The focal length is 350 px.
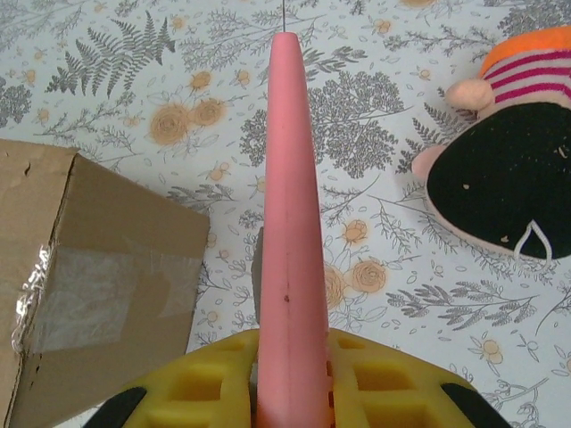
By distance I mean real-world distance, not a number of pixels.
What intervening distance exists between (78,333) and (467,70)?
36.1 centimetres

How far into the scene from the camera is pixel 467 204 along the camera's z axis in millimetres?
219

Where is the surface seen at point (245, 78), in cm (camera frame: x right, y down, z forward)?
(-4.3, -13.6, 35.1)

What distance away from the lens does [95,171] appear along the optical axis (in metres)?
0.173

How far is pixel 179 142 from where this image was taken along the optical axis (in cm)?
34.7

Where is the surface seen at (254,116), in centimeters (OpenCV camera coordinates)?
(-3.3, -9.5, 34.0)

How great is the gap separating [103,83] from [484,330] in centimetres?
43.9

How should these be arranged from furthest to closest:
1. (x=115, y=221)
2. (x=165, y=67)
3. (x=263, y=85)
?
1. (x=165, y=67)
2. (x=263, y=85)
3. (x=115, y=221)

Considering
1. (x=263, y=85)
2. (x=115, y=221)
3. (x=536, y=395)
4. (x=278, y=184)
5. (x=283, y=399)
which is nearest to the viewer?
(x=283, y=399)

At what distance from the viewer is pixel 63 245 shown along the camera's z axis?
160mm

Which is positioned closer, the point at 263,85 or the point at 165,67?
the point at 263,85

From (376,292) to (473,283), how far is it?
0.251 ft

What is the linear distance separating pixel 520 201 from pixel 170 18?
38.6 cm

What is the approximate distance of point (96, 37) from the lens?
39.6cm

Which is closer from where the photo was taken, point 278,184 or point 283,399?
point 283,399

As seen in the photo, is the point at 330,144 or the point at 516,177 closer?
the point at 516,177

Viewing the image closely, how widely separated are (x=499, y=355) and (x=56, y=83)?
0.510 metres

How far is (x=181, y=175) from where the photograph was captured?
13.33 inches

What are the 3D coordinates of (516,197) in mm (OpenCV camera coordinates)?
(134, -10, 202)

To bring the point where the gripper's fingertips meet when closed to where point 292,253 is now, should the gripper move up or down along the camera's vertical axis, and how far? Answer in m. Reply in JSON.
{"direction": "up", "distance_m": 0.027}

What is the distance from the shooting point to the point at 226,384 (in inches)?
2.60

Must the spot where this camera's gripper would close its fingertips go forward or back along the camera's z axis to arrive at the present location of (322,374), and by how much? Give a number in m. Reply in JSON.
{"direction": "back", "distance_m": 0.030}

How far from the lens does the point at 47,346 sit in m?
0.158

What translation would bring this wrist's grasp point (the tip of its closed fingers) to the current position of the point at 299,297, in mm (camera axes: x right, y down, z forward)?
(1, -19, -25)

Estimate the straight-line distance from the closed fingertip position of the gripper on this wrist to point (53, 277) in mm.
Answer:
127

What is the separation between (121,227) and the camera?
0.649 feet

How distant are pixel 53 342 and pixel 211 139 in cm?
22.8
